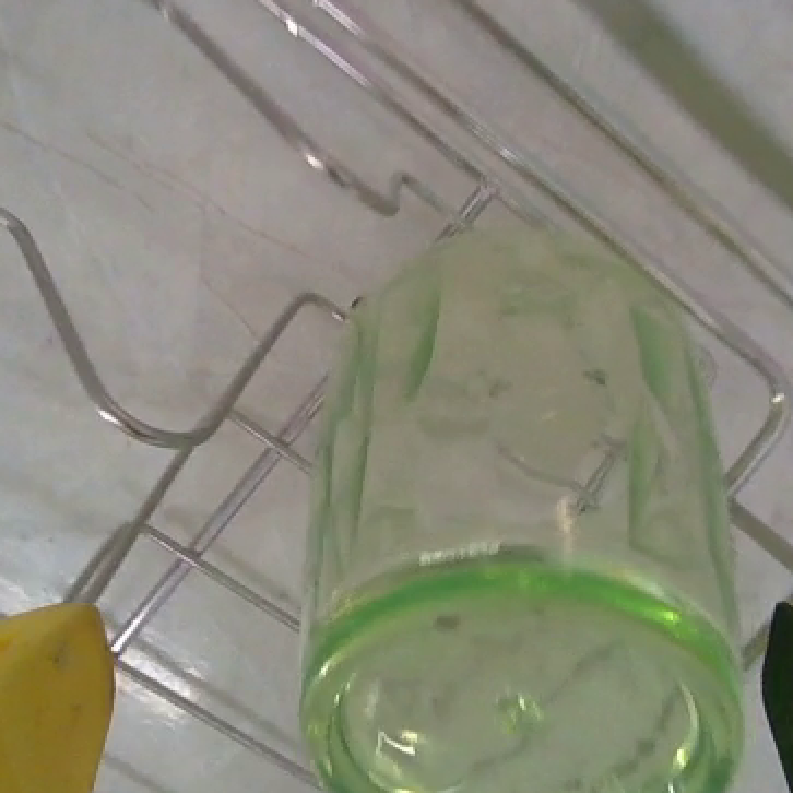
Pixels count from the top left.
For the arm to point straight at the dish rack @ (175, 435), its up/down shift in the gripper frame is 0.04 m down.
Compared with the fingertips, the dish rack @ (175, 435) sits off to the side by 0.06 m left.
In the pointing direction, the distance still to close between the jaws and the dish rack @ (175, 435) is 0.10 m.
